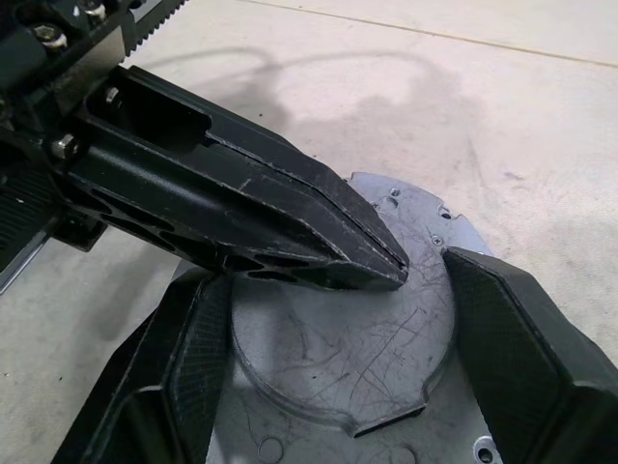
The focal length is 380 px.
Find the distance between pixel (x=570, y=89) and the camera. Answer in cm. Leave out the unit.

17.9

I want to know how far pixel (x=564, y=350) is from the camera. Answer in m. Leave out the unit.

0.060

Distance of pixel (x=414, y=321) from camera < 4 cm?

No

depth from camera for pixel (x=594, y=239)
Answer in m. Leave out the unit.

0.131

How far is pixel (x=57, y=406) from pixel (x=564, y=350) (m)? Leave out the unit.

0.127

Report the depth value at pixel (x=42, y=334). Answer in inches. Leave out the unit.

4.8

